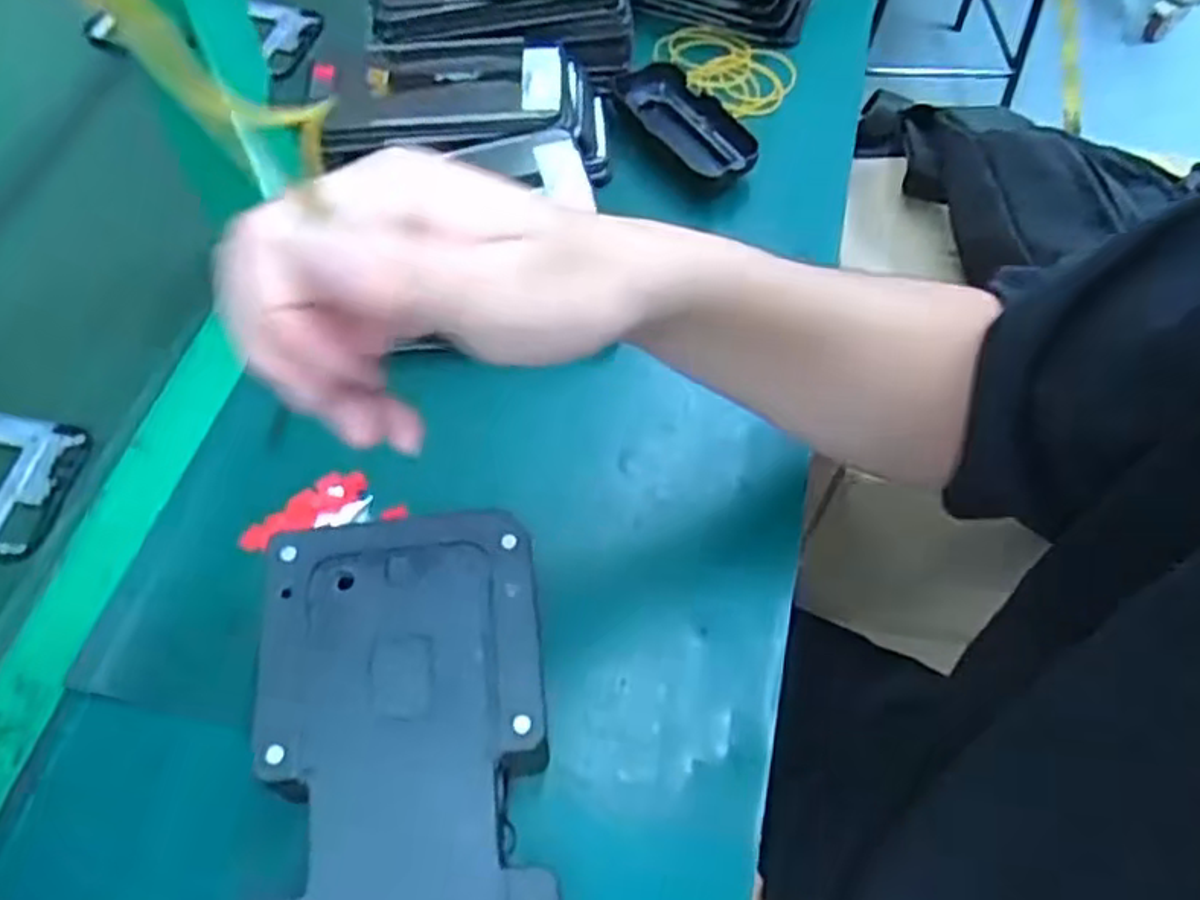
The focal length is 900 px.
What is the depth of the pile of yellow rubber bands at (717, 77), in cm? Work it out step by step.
Endpoints: (654, 48), (788, 95)
True size ≈ 10.1 cm
Size in the image = √((788 − 654)² + (95 − 48)²) = 142 px
Distance from the camera = focal length × true size ÷ size in the image = 900 × 10.1 ÷ 142 = 64.0 cm
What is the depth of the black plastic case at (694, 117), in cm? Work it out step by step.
Endpoints: (626, 72), (744, 176)
True size ≈ 10.4 cm
Size in the image = √((744 − 626)² + (176 − 72)²) = 157 px
Distance from the camera = focal length × true size ÷ size in the image = 900 × 10.4 ÷ 157 = 59.6 cm
